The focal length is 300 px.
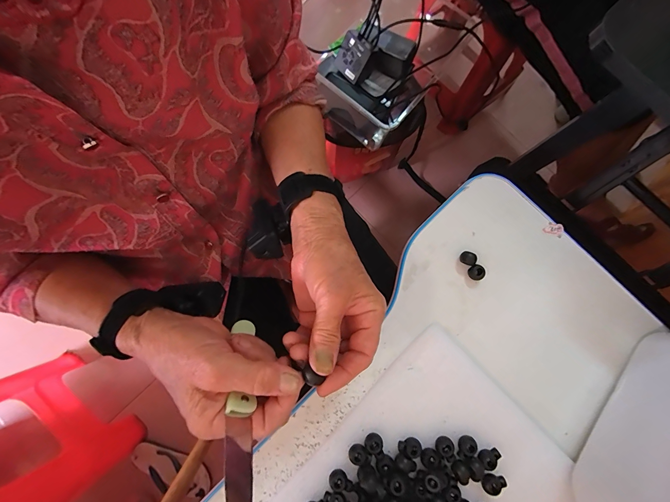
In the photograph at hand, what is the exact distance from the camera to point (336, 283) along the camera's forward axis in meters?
0.235

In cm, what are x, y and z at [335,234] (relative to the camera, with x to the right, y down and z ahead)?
(0.1, -1.4, 26.2)

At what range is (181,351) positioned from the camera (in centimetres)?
21.2

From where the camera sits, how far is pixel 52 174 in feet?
0.731

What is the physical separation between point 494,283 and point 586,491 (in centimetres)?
21.0

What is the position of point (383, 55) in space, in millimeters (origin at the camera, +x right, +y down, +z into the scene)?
(110, -443, 689)

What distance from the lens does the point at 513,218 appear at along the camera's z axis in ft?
1.189

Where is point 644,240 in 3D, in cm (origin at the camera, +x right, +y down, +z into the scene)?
(87.0, -3.0, 85.8)

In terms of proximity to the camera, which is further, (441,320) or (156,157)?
(441,320)

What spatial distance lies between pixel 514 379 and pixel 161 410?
1004mm

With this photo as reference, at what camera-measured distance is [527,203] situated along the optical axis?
1.203ft

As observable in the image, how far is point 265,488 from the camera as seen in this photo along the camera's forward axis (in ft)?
1.010

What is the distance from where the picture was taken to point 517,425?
31.6cm

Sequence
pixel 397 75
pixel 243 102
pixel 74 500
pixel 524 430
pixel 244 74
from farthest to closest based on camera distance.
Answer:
pixel 74 500 → pixel 397 75 → pixel 524 430 → pixel 243 102 → pixel 244 74

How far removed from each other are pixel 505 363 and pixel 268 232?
0.289 m

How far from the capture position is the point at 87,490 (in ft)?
2.934

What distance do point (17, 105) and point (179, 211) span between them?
140 mm

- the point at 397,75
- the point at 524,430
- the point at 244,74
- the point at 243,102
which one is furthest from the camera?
the point at 397,75

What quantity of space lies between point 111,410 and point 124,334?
2.803 ft

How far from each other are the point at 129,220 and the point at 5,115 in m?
0.128

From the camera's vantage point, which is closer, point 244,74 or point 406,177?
point 244,74

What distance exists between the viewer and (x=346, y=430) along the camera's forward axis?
313 mm

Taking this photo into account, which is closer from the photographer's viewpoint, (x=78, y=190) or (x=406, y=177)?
(x=78, y=190)
